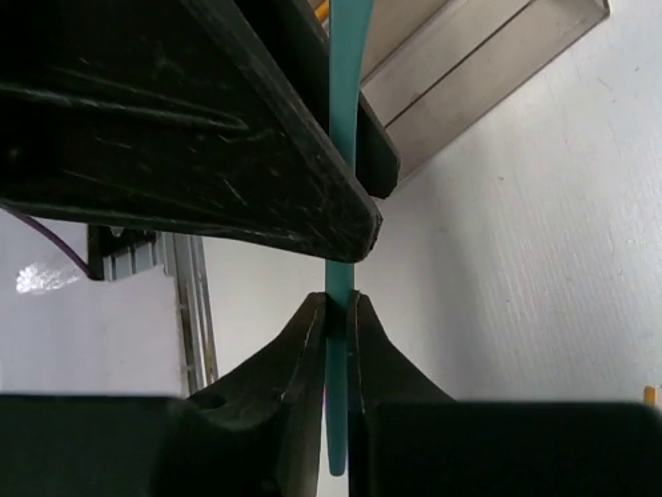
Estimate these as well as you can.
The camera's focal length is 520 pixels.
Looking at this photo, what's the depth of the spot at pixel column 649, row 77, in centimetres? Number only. 25.2
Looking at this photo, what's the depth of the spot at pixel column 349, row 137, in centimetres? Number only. 13.4
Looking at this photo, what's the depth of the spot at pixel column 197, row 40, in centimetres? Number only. 9.8
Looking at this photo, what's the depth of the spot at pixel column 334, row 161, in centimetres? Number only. 10.7
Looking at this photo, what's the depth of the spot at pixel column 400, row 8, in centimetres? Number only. 34.3
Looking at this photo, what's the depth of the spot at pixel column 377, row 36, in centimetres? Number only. 35.1
